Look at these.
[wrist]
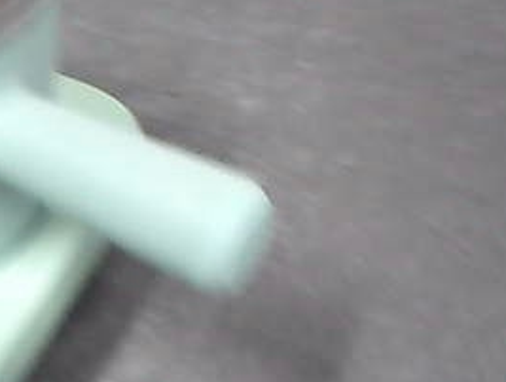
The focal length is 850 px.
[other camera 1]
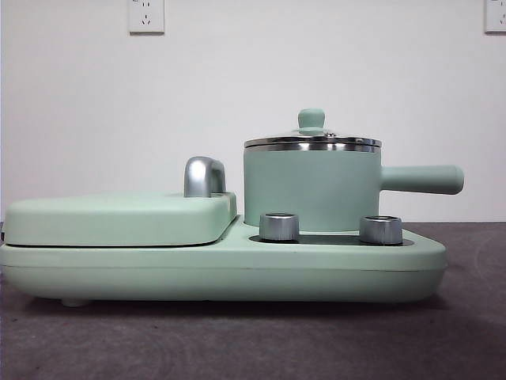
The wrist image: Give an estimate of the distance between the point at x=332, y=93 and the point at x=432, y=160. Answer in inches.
2.7 inches
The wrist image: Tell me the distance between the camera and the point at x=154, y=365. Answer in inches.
12.6 inches
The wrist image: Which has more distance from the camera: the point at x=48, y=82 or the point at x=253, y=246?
the point at x=48, y=82
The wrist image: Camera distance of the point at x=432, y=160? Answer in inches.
17.5 inches
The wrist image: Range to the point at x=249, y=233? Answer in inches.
8.4 inches
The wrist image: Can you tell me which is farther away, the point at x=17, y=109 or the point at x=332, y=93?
the point at x=332, y=93
